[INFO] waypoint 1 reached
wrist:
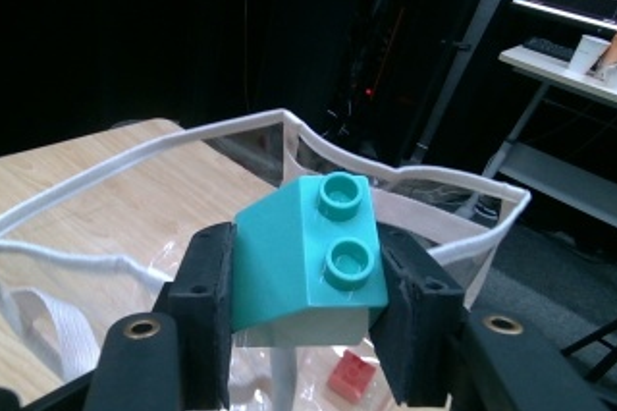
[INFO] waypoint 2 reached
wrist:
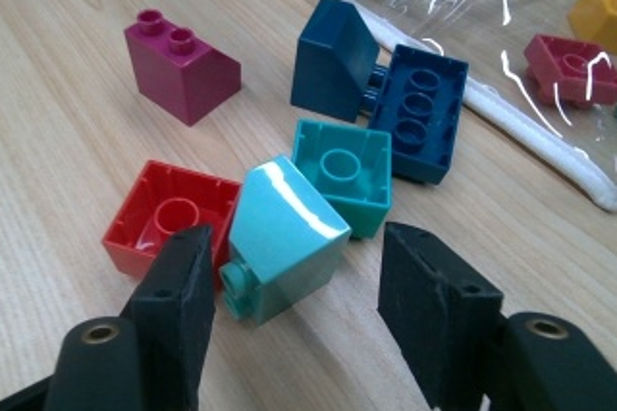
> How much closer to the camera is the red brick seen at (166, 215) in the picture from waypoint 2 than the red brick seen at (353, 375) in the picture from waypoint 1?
23.8 cm.
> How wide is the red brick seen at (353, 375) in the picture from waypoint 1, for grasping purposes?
3.0 cm.
